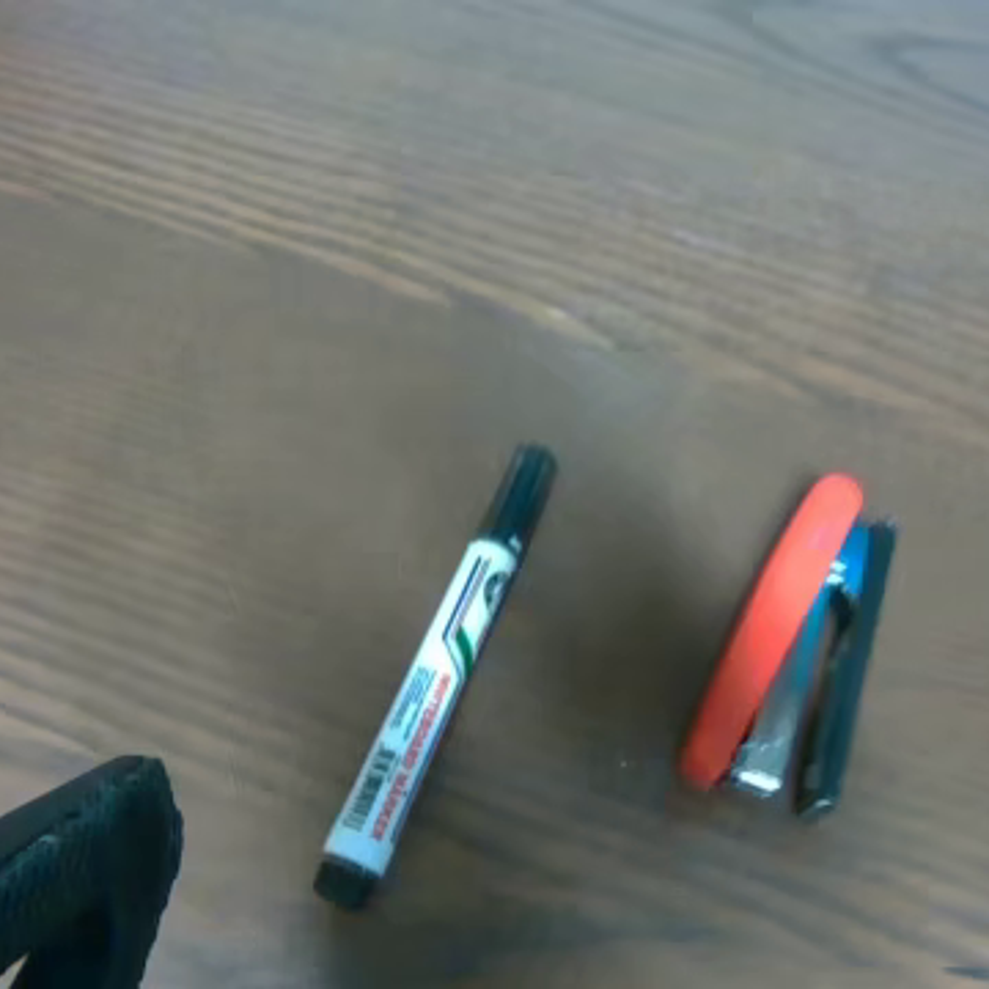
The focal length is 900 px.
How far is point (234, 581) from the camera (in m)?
0.255
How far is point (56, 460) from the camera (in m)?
0.268
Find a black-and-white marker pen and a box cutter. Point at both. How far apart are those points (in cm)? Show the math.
Black-and-white marker pen: at (377, 806), depth ≈ 21.3 cm
Box cutter: at (825, 575), depth ≈ 25.7 cm
Difference in the image plane ≈ 12.9 cm
Depth difference = 25.7 − 21.3 = 4.4 cm
Straight-line distance = √(difference in the image plane² + depth difference²) = √(12.9² + 4.4²) = 13.6 cm
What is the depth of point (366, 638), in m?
0.251
